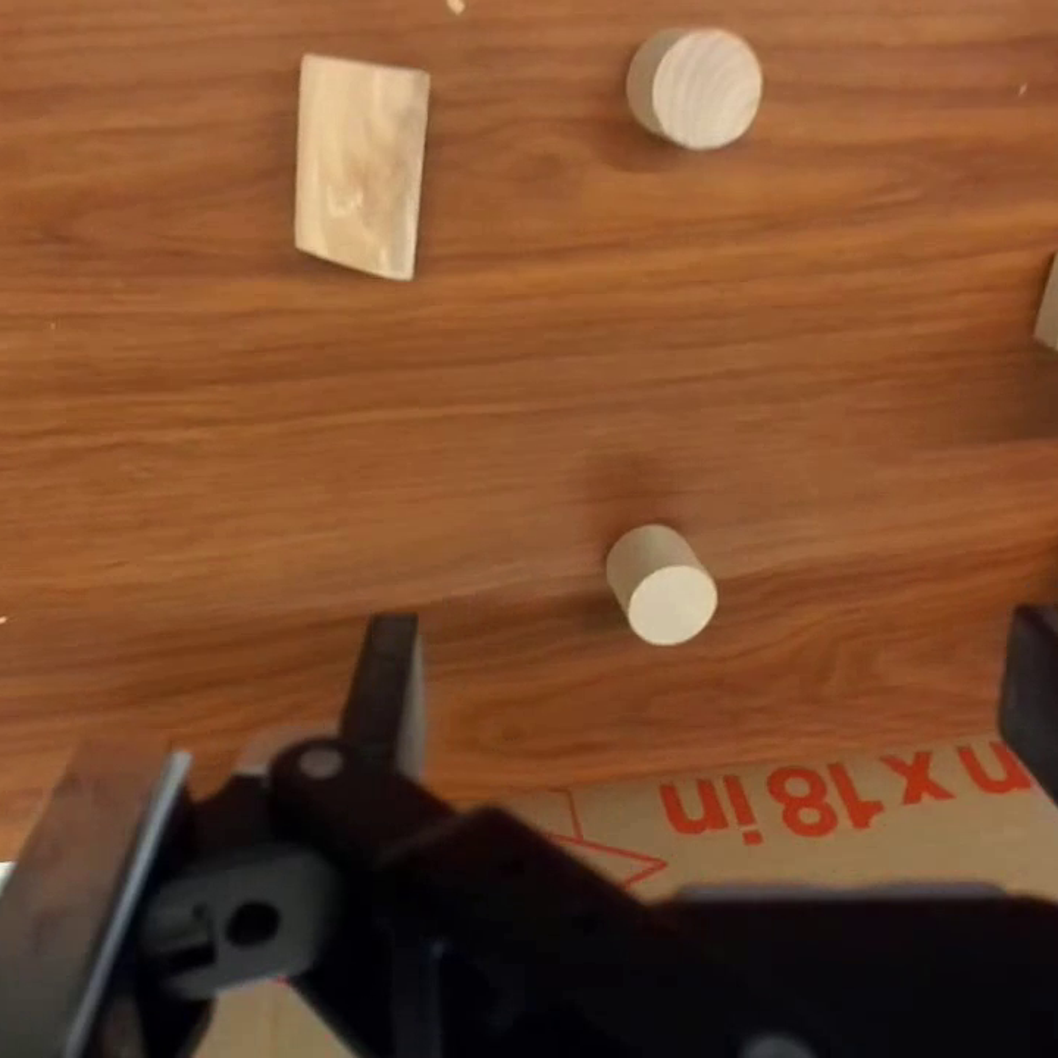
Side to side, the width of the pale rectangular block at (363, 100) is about 3.1 cm.
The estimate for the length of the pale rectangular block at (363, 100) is 4.9 cm.
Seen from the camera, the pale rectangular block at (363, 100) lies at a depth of 26.4 cm.
